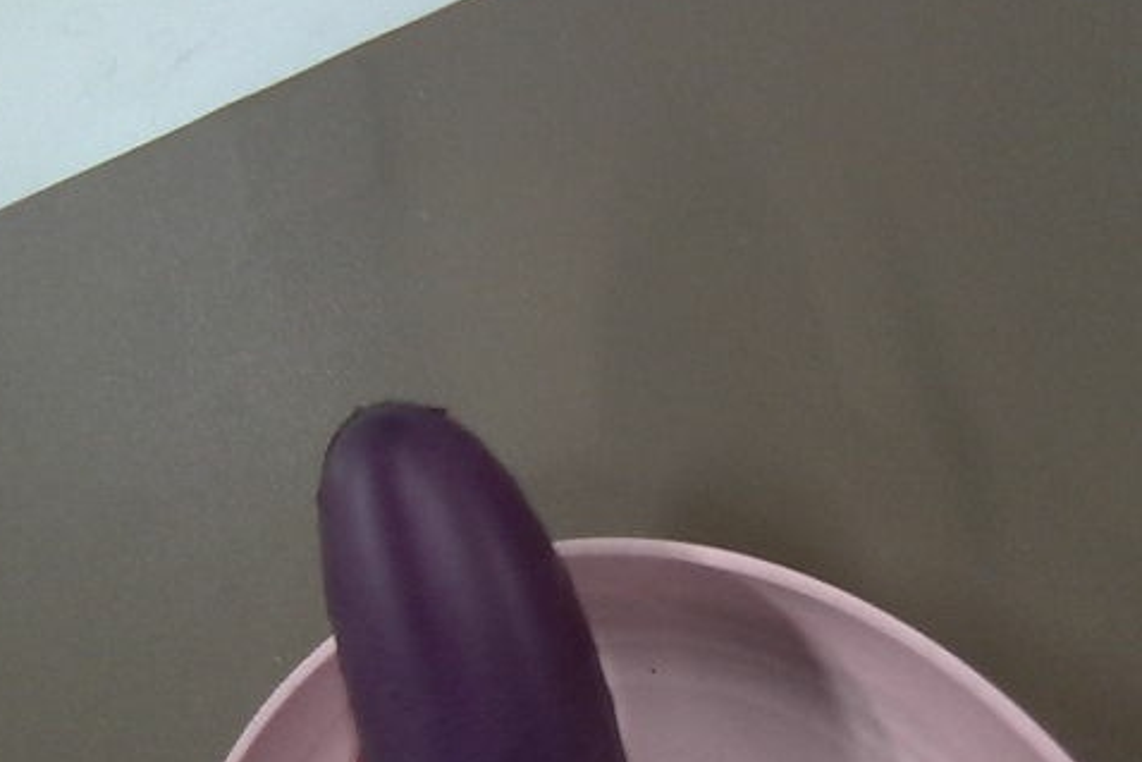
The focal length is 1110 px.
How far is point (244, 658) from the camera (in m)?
0.260
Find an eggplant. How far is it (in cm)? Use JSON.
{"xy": [467, 655], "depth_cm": 14.2}
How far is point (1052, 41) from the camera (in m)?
0.207
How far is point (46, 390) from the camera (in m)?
0.292
